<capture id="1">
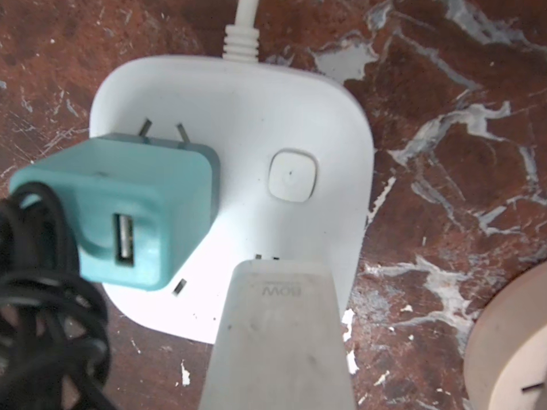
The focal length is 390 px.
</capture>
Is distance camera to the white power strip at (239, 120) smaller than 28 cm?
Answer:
yes
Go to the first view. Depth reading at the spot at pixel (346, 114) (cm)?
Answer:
12.1
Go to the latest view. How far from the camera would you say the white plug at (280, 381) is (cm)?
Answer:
7.5
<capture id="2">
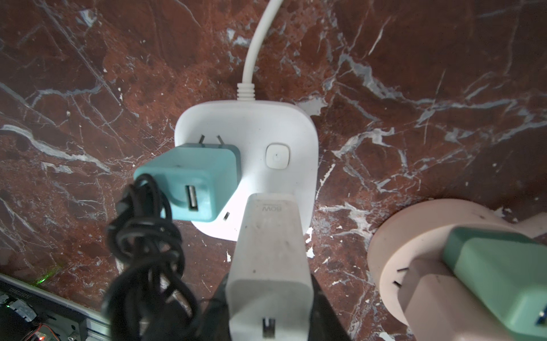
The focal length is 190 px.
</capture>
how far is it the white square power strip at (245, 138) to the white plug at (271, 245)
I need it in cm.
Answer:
6.6
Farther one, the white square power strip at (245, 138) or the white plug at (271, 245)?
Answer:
white square power strip
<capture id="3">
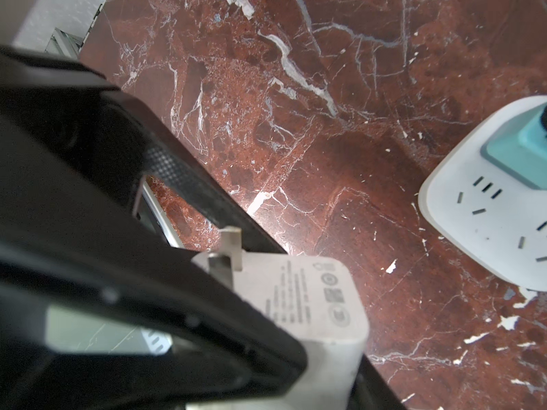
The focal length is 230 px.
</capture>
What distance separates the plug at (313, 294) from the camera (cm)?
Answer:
6.9
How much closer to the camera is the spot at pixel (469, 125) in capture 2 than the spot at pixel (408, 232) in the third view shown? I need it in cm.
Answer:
8.0
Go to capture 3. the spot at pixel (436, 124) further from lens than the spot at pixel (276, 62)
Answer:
no
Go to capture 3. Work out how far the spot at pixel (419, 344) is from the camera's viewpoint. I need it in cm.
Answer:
20.5
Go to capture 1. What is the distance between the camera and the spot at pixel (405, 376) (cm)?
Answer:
17.9
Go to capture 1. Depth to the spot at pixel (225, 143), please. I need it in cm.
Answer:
12.8
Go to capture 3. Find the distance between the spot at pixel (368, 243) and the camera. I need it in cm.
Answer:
21.7
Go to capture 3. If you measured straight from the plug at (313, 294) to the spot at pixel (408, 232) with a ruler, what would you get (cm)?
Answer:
17.3
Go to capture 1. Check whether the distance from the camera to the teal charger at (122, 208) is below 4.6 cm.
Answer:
no
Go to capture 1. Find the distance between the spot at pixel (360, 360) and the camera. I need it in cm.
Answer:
17.9
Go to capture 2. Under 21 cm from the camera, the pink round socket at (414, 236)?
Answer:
yes
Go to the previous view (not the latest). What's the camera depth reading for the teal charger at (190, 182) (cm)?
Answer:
8.9
